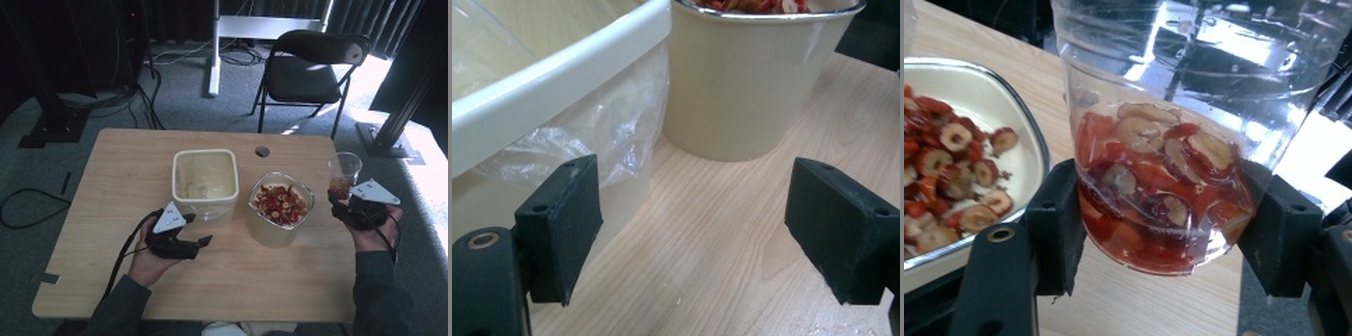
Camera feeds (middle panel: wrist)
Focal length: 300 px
How far does the camera sit from the plastic-lined cream tub at pixel column 509, row 105? Measure in inches. -> Approx. 3.5in
How far is point column 603, row 38 from where the picture was taken? Measure in inches. -> Approx. 4.5in
Taking point column 602, row 146 as the closer one, how much farther is point column 803, row 76? Measure in inches. -> Approx. 4.0in
Between point column 637, row 238 and point column 847, row 82, what's closest to the camera? -> Point column 637, row 238
Tell me how far into the scene point column 490, row 79 sits, measured from the camera. Measure in inches. -> Approx. 8.9in
What distance is there between point column 602, row 146 and the plastic-lined cream tub at pixel column 509, row 105? Measure in inches. -> Approx. 1.6in
What is the depth value of point column 578, row 24? Measure in inches. -> Approx. 7.7in
